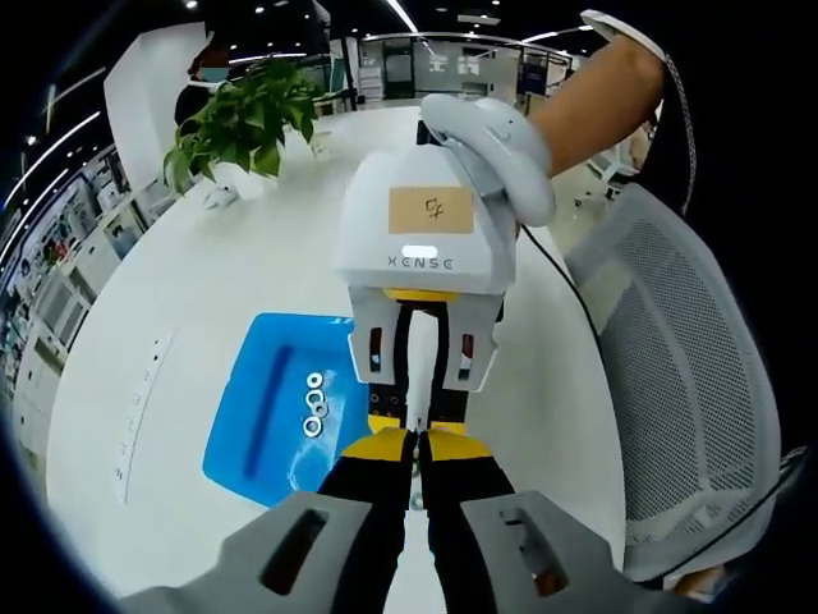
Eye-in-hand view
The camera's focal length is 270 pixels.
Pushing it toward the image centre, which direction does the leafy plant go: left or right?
right
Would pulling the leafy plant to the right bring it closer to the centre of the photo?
yes
